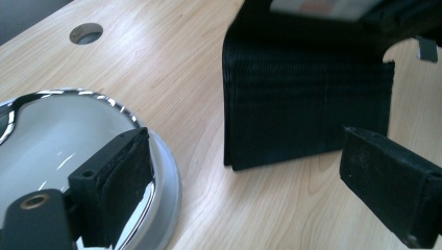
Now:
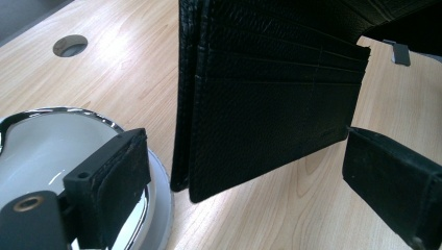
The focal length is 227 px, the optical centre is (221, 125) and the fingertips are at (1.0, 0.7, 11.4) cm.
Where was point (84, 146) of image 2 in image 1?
[96, 130]
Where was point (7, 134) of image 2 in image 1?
[19, 113]
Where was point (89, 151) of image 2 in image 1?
[99, 137]
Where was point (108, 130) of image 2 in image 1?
[119, 115]
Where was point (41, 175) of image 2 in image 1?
[51, 158]
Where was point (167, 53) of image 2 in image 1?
[180, 43]
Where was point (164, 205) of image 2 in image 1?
[171, 195]
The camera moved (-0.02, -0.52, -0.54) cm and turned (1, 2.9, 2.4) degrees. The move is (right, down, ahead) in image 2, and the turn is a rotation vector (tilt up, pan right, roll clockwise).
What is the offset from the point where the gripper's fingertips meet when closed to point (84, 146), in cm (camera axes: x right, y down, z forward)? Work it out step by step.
Match in image 1: (96, 130)
Lens distortion: small
Without the rotation = (96, 130) rotated by (-1, -2.9, -2.4) degrees = (81, 140)
Disparity in y = 140 - 146 = -6 px, too small to triangulate
Estimated depth ≈ 19.3 cm
Right of the camera = (x - centre x) * depth / focal length = (84 - 221) * 19.3 / 227 = -11.6 cm
Down from the camera = (y - centre y) * depth / focal length = (146 - 125) * 19.3 / 227 = 1.8 cm
Offset = (right, down, depth) - fingertips = (-11.6, 1.8, 19.3) - (1.0, 0.7, 11.4) = (-12.6, 1.1, 7.9) cm
Between the fingers? no
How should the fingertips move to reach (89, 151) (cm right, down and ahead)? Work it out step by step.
Match in image 1: (99, 137)
Lens distortion: small
Without the rotation = (99, 137) rotated by (-1, -2.9, -2.4) degrees = (84, 147)
Disparity in x = 84 - 89 = -5 px, too small to triangulate
Estimated depth ≈ 19.9 cm
Right of the camera = (x - centre x) * depth / focal length = (89 - 221) * 19.9 / 227 = -11.6 cm
Down from the camera = (y - centre y) * depth / focal length = (151 - 125) * 19.9 / 227 = 2.3 cm
Offset = (right, down, depth) - fingertips = (-11.6, 2.3, 19.9) - (1.0, 0.7, 11.4) = (-12.6, 1.6, 8.5) cm
Between the fingers? no
